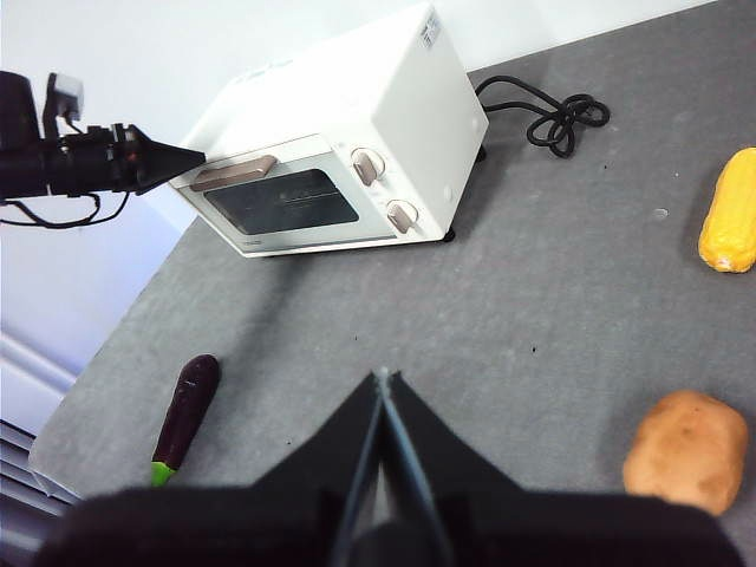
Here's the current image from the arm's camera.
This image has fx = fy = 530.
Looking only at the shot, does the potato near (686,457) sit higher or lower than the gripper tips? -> Lower.
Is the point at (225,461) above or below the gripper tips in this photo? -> Below.
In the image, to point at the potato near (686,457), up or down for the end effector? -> down
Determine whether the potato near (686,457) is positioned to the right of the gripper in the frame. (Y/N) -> Y.
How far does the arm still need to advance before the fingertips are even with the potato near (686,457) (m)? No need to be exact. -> 0.15
